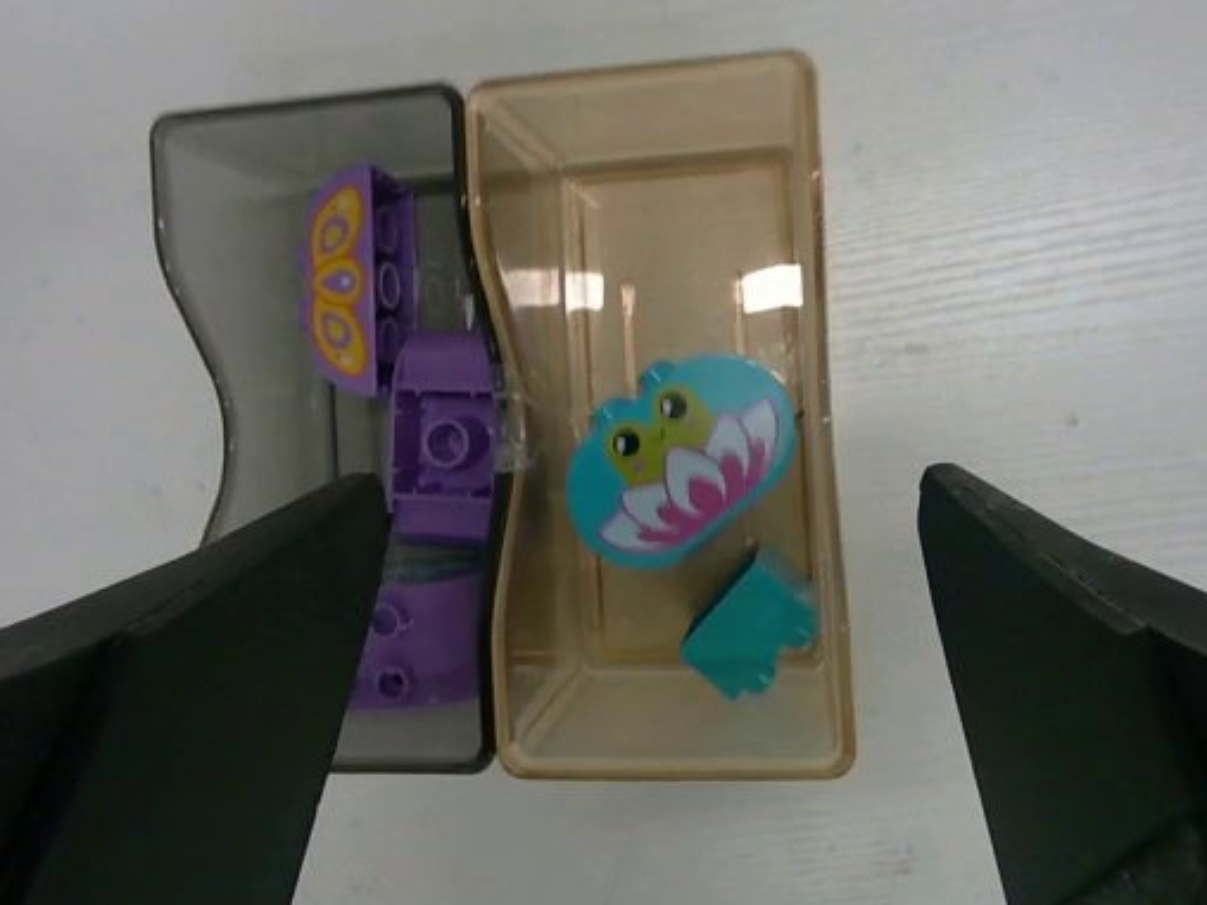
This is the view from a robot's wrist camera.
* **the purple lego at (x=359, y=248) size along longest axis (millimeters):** 62
